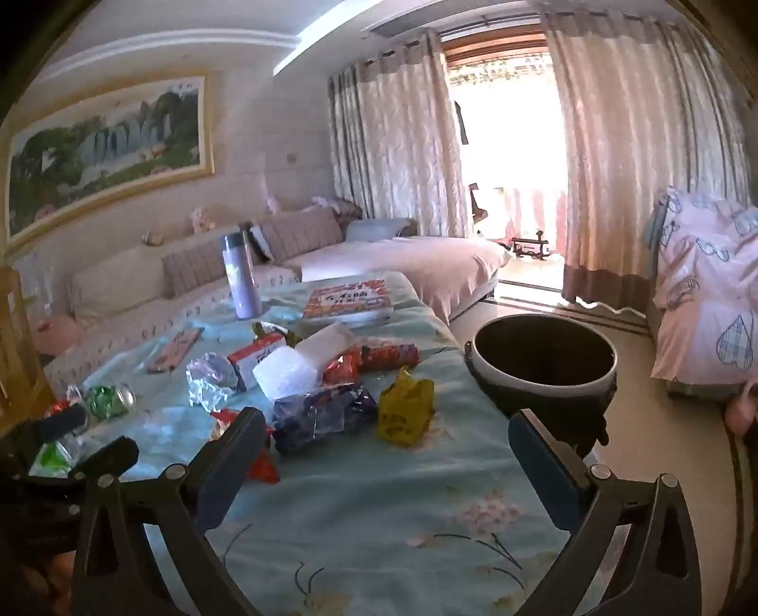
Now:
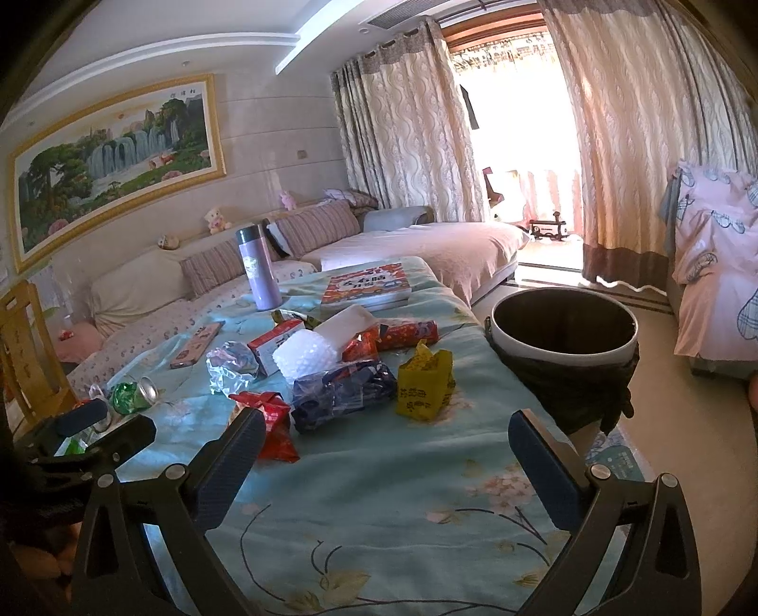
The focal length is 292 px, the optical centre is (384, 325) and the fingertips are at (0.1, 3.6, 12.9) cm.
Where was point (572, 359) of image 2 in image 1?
[550, 390]
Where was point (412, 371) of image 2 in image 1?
[394, 399]
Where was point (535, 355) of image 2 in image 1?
[514, 385]
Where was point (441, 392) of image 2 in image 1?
[422, 419]
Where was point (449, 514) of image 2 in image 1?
[427, 539]
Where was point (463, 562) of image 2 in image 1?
[443, 585]
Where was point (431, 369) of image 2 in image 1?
[413, 397]
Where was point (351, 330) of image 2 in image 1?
[332, 349]
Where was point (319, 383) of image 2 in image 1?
[300, 405]
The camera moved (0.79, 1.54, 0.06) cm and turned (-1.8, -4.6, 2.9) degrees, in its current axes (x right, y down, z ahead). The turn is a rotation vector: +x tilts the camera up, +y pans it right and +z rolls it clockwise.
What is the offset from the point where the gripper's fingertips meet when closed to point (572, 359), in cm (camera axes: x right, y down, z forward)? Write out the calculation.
In image 1: (550, 390)
Lens distortion: too large to triangulate
Depth ≈ 23.3 cm
Right of the camera ≈ 17.7 cm
Down from the camera ≈ 3.2 cm
Offset = (right, down, depth) − fingertips = (17.7, 3.2, 23.3) − (0.1, 3.6, 12.9) = (17.6, -0.4, 10.4) cm
Between the fingers? no
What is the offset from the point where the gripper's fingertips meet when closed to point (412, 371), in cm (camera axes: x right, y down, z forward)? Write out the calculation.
In image 1: (394, 399)
Lens distortion: small
Corrected for the turn = (394, 399) rotated by (1.8, 4.6, -2.9) degrees = (421, 389)
Parallax in y = 389 − 371 = 18 px
Pixels from centre = 389 − 325 = 64 px
Depth = (focal length × move down − pixels from centre × move ahead) / parallax = (292 × 1.54 − 64 × 0.06) / 18 = (449.68 − 3.84) / 18 = 445.84 / 18 = 24.8 cm
Right of the camera = (x − centre x) × depth / focal length = (412 − 384) × 24.8 / 292 = 2.4 cm
Down from the camera = (y − centre y) × depth / focal length = (371 − 325) × 24.8 / 292 = 3.9 cm
Offset = (right, down, depth) − fingertips = (2.4, 3.9, 24.8) − (0.1, 3.6, 12.9) = (2.3, 0.3, 11.9) cm
Between the fingers? no
